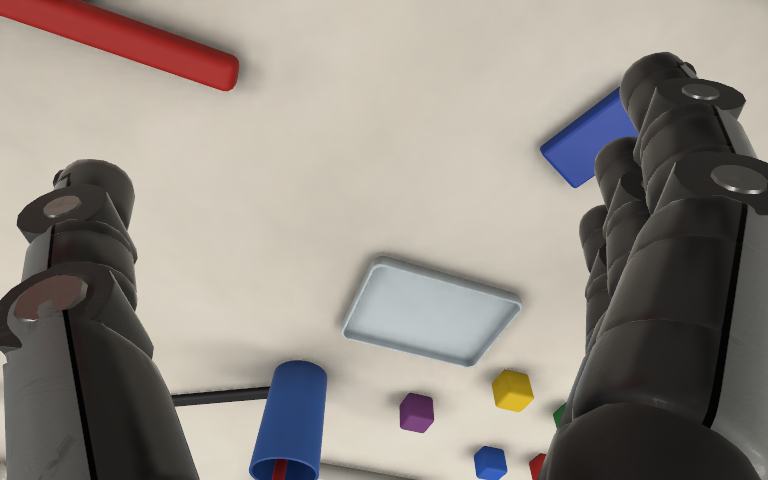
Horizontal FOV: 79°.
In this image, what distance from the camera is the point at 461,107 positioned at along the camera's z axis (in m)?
0.323

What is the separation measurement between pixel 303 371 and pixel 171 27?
0.343m

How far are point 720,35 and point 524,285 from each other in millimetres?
234

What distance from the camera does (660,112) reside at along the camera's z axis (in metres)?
0.095

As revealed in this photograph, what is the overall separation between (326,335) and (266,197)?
0.174 metres

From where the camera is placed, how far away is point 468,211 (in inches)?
14.92

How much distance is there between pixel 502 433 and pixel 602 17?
0.499m

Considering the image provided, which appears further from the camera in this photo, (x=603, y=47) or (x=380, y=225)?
(x=380, y=225)

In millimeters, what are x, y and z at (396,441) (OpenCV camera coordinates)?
(17, 267, 619)

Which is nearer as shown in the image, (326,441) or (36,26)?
(36,26)

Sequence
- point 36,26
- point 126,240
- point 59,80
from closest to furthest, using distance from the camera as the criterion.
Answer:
point 126,240, point 36,26, point 59,80

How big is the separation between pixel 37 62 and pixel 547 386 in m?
0.551

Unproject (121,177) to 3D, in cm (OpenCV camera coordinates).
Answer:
(-7.3, -1.7, 12.9)

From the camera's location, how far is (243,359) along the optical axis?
0.509m

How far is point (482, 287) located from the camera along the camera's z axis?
423 mm

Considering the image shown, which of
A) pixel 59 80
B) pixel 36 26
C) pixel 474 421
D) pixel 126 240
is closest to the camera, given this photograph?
pixel 126 240

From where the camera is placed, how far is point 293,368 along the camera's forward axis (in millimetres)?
498

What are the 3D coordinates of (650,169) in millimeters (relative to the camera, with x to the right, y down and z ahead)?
(49, -13, 87)

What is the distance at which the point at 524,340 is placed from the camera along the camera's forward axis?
48.3 centimetres

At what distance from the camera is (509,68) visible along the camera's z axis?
0.305m

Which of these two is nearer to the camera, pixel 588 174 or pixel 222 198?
pixel 588 174

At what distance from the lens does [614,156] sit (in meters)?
0.125

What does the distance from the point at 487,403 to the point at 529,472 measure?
0.650 ft
